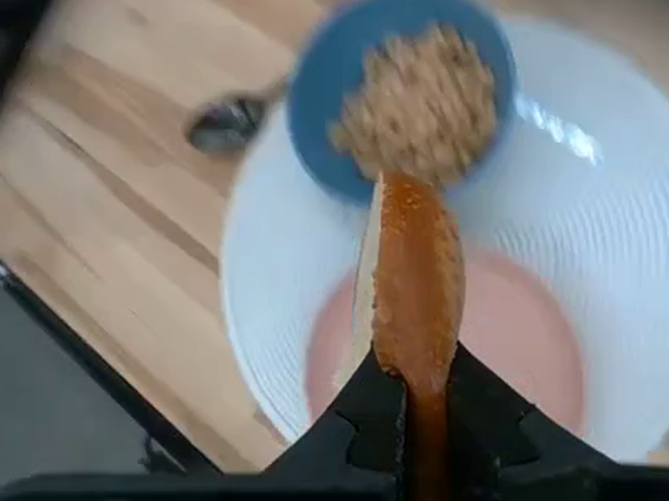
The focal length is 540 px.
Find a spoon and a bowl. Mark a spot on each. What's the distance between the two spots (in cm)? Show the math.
Spoon: pixel (223, 128), depth: about 44.5 cm
Bowl: pixel (403, 9), depth: about 36.6 cm
Difference in the image plane: about 15.3 cm
Depth difference = 44.5 - 36.6 = 7.9 cm
Straight-line distance = sqrt(difference in the image plane^2 + depth difference^2) = sqrt(15.3^2 + 7.9^2) = 17.2 cm
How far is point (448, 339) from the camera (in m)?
0.097
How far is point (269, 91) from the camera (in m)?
0.460
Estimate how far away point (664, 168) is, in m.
0.361
